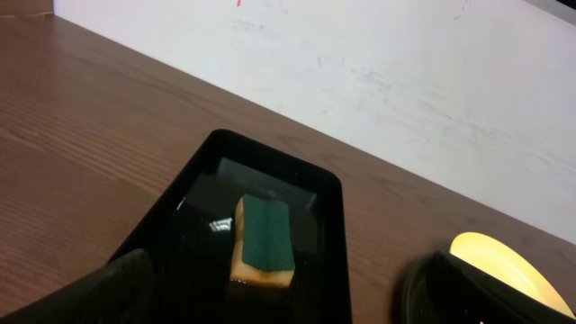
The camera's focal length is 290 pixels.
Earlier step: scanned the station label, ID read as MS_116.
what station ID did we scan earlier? MS_116
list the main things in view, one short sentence A black tray, a green and yellow sponge, a rounded yellow item, a brown wood-grain table, a white wall and dark gripper fingers are in view.
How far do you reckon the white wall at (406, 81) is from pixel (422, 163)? 0.184m
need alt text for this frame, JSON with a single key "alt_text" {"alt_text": "A green-topped sponge in a black tray on a brown wood-grain table, with a white wall behind and a yellow item at the right edge."}
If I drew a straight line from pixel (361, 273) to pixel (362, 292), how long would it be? 0.028m
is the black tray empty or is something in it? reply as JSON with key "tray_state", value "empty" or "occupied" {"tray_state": "occupied"}
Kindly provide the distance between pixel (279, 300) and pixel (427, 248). 0.265m
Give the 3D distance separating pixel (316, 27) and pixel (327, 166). 0.254m
